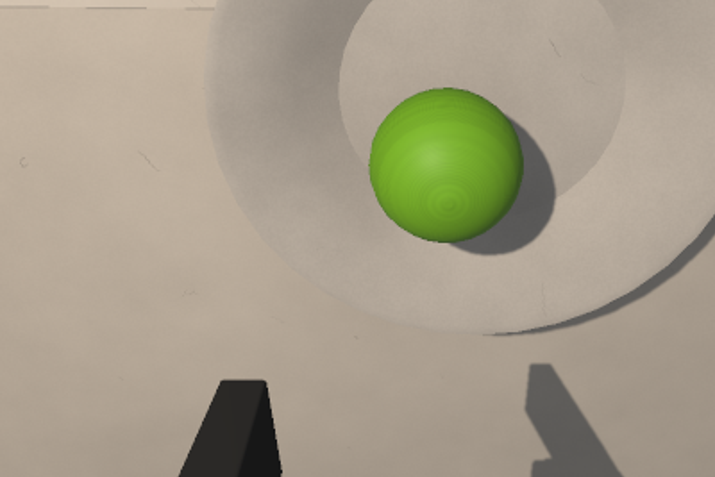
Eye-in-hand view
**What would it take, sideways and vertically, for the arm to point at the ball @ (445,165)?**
0.01 m left, then 0.00 m up

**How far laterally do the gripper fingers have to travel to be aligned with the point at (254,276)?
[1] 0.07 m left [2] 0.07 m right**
1

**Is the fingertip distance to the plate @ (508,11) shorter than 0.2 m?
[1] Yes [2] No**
1

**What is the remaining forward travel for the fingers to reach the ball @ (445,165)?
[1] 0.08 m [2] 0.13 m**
1

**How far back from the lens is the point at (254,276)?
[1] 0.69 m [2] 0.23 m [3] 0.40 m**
2

